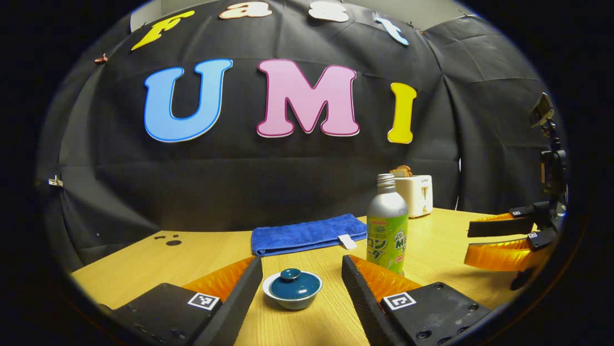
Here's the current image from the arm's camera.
The spot at [417, 184] — depth in metres? Answer: 0.587
Depth check: is the table at [447, 251] in front of the lidded teacup at [292, 289] from the camera's point of view? (Y/N) Answer: N
How far is the lidded teacup at [292, 289] away from the table at [447, 251] in metres? Answer: 0.349
Order the spot at [363, 155] and the spot at [195, 178] by distance to the camera: which is closest? Answer: spot at [195, 178]
As seen in the photo, which lies farther from the camera: the spot at [214, 247] or the spot at [184, 218]? Answer: spot at [184, 218]
If I'm looking through this camera, how far away is the spot at [340, 90] in metres? Answer: 0.647
Report the depth value at the spot at [214, 80]. Answer in metres. Answer: 0.480
